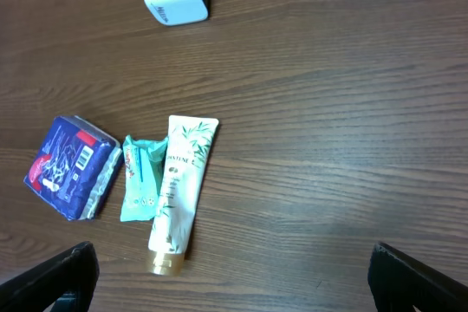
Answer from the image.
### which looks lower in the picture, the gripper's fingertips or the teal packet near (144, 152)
the gripper's fingertips

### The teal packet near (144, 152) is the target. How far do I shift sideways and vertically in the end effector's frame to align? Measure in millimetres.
left 125 mm / down 90 mm

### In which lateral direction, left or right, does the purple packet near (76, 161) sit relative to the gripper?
left

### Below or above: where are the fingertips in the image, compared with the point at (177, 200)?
below

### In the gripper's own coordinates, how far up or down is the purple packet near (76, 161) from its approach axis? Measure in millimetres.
down 108 mm

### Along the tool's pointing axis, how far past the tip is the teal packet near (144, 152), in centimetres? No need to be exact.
approx. 29 cm

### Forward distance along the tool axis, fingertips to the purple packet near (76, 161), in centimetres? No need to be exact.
approx. 29 cm

